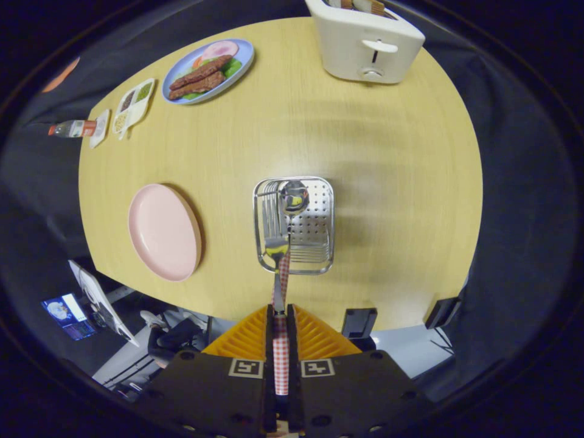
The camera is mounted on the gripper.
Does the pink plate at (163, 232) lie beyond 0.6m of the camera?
No.
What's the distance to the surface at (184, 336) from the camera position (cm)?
97.6cm.
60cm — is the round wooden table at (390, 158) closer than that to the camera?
Yes.
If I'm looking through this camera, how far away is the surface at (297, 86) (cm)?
24.0cm.
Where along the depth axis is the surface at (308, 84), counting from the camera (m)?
0.236m.
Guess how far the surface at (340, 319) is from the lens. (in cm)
30.6cm.
